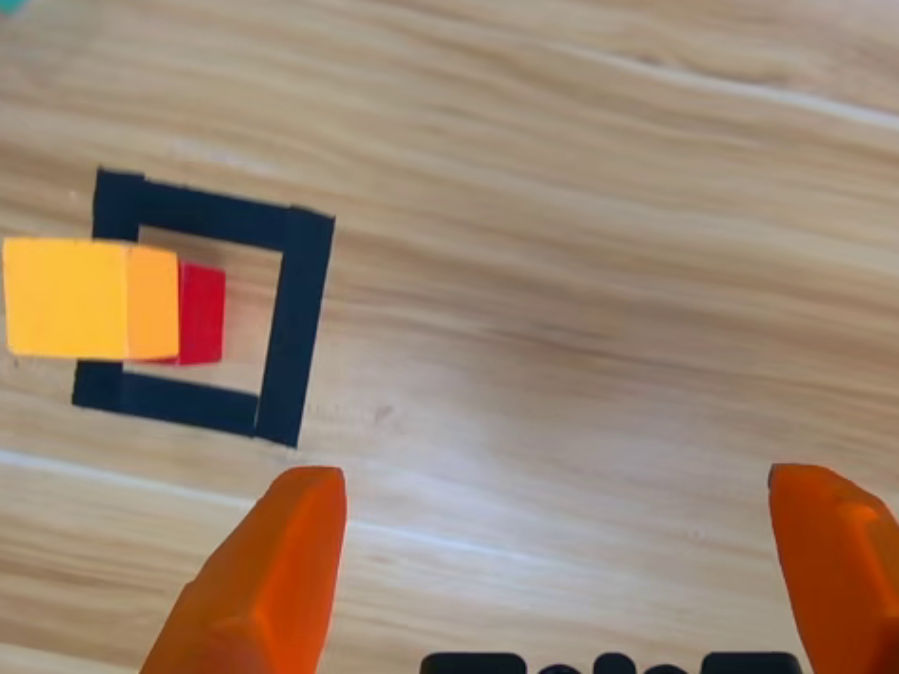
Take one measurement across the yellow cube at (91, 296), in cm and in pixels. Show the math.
Actual size: about 3.8 cm
Edge pixels: (90, 357), (93, 239)
Size in pixels = sqrt((93 - 90)^2 + (357 - 239)^2) = 118 px
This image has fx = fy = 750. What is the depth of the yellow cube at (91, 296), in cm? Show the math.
Distance from the camera = focal length * actual size / size in pixels = 750 * 3.8 / 118 = 24.2 cm
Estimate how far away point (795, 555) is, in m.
0.13
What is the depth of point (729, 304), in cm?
32.3
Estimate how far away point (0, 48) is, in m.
0.30
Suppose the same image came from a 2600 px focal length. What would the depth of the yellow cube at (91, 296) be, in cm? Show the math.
Distance from the camera = focal length * actual size / size in pixels = 2600 * 3.8 / 118 = 83.7 cm
